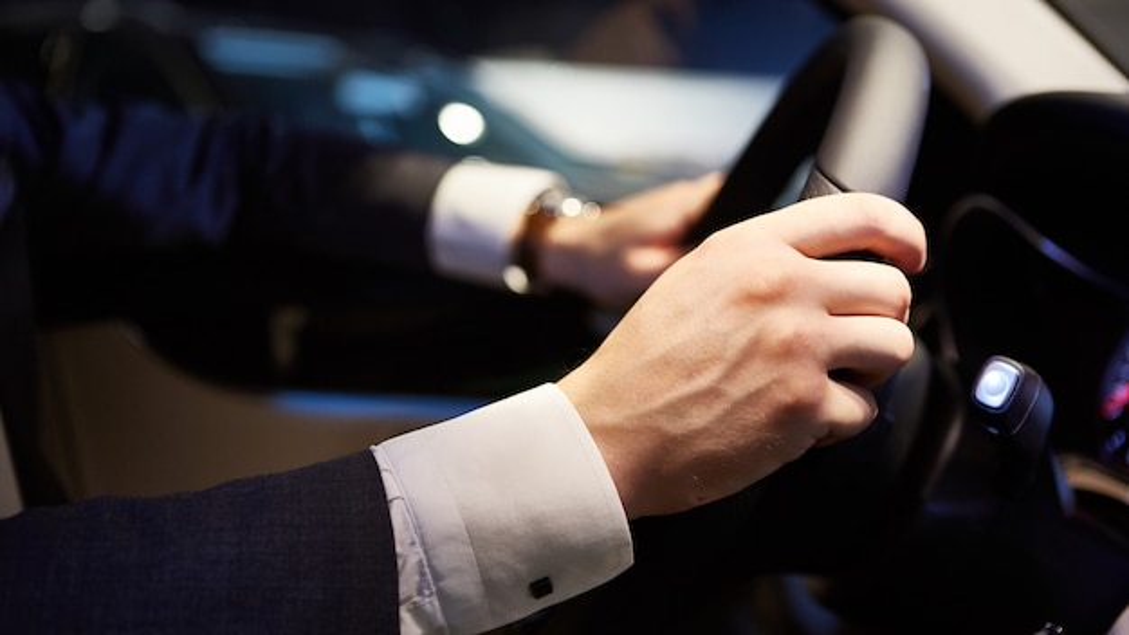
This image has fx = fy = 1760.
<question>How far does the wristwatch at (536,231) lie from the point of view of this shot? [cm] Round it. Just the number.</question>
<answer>107</answer>
